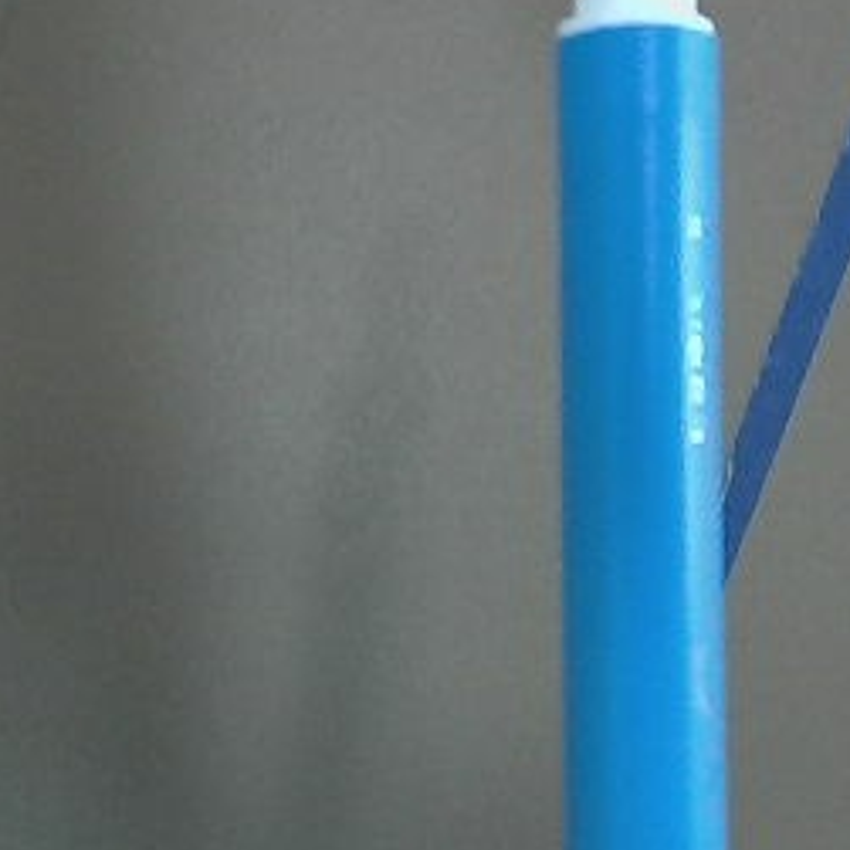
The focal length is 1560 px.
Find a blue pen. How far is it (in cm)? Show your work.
Pixel: (638, 49)
Endpoints: (563, 505), (719, 504)
Size in the image = √((719 − 563)² + (505 − 504)²) = 156 px
Actual size ≈ 1.4 cm
Distance from the camera = focal length × actual size / size in the image = 1560 × 1.4 / 156 = 14.0 cm
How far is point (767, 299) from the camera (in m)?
0.328
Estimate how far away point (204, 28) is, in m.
0.304
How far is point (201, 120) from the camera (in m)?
0.309
